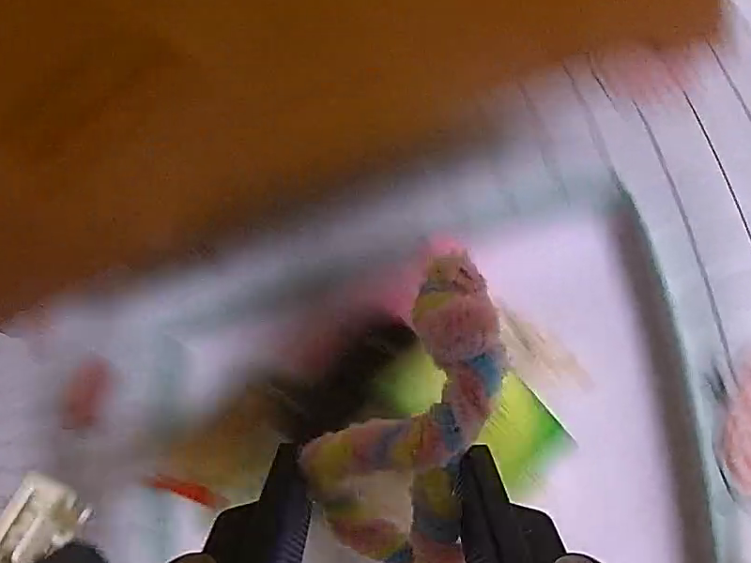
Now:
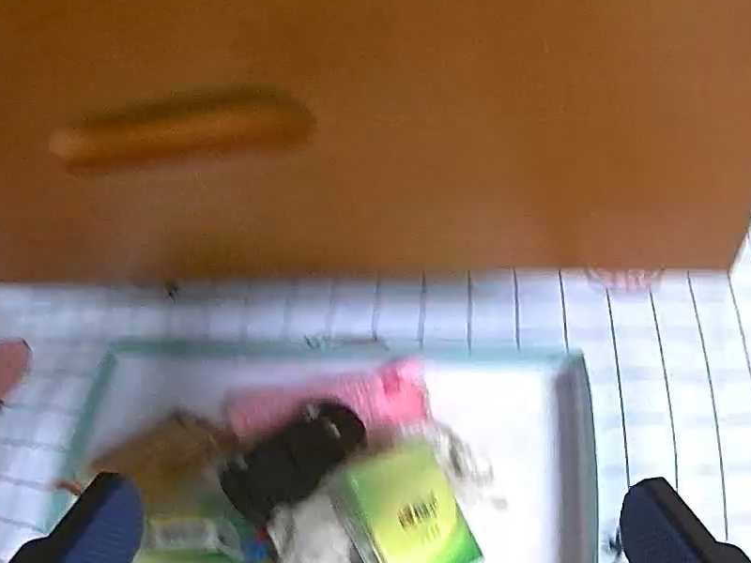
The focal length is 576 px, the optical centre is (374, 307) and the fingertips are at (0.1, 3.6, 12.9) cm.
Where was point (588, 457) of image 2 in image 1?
[659, 293]
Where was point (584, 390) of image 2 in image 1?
[637, 224]
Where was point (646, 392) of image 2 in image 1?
[706, 200]
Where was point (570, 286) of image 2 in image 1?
[600, 111]
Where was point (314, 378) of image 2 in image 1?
[364, 298]
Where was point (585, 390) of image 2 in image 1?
[638, 223]
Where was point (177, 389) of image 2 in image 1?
[242, 353]
